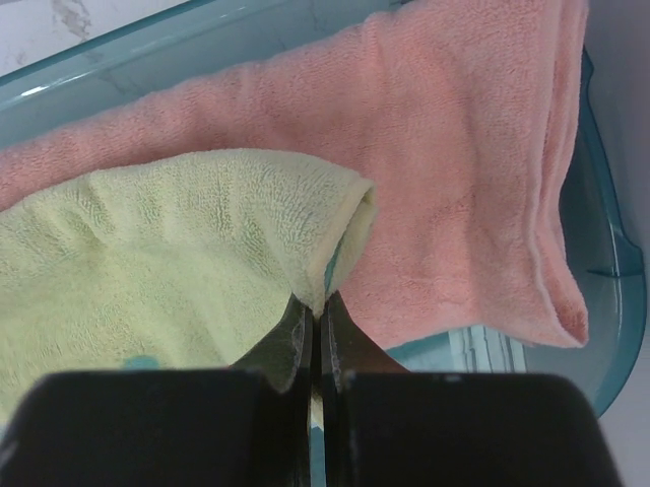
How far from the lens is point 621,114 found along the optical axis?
0.175 metres

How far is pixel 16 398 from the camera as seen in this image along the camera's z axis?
0.211m

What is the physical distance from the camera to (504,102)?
0.527ft

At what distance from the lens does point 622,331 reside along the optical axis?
0.190 metres

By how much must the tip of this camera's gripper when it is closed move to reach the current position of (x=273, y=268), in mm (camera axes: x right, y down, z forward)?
(-18, -11, 11)

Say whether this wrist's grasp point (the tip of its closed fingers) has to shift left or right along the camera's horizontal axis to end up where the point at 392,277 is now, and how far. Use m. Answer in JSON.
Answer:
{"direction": "right", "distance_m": 0.041}

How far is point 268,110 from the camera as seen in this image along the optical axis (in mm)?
196

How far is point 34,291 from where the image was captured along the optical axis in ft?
0.658

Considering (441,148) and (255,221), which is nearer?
(255,221)

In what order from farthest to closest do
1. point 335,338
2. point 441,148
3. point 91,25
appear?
point 91,25
point 441,148
point 335,338

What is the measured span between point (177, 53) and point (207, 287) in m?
0.153

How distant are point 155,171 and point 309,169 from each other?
0.247 feet

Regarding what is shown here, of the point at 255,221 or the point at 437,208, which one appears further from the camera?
the point at 437,208

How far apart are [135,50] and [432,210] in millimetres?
206

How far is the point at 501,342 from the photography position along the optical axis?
0.273m

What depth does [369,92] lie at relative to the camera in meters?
0.197

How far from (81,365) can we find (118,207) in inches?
3.89

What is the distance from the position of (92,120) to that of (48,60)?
99mm

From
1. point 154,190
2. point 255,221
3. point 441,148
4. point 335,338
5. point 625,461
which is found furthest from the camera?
point 625,461

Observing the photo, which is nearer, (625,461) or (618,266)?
(618,266)

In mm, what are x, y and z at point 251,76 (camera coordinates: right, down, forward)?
(-35, -83, 195)

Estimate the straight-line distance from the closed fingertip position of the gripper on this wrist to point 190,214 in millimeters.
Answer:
67

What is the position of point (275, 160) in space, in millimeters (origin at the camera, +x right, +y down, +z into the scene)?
(-18, -31, 147)

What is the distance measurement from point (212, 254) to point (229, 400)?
153 millimetres

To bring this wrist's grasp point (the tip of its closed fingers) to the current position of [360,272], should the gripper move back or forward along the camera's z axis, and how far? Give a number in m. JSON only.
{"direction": "forward", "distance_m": 0.075}

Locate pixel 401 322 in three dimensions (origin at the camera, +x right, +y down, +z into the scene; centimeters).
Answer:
(4.6, 4.5, 23.0)

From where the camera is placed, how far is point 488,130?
0.565 ft
